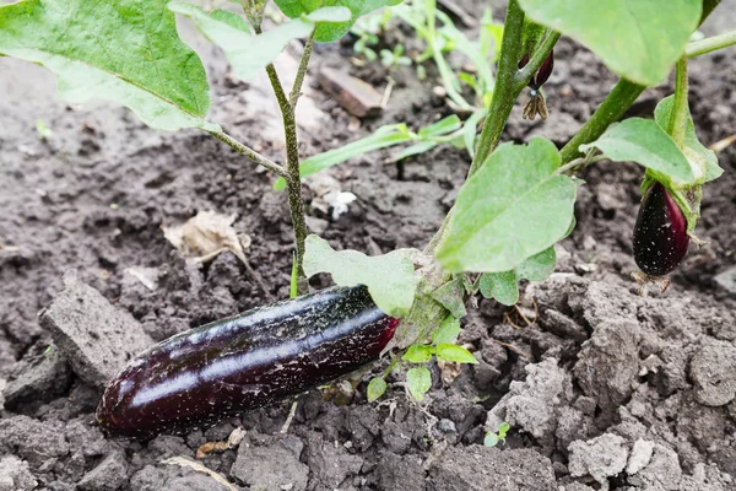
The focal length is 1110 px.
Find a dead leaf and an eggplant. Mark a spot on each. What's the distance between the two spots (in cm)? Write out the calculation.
Dead leaf: at (206, 237), depth ≈ 87.1 cm
Eggplant: at (245, 362), depth ≈ 69.3 cm
Offset in the image plane ≈ 9.4 cm
Depth offset = 87.1 − 69.3 = 17.8 cm
Total distance = √(offset in the image plane² + depth offset²) = √(9.4² + 17.8²) = 20.1 cm
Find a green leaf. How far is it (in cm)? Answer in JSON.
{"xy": [351, 151], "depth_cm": 84.6}
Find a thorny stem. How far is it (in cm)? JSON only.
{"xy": [292, 173], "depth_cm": 70.3}
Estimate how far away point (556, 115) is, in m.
0.994
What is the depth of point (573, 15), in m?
0.529
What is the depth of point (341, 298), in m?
0.699
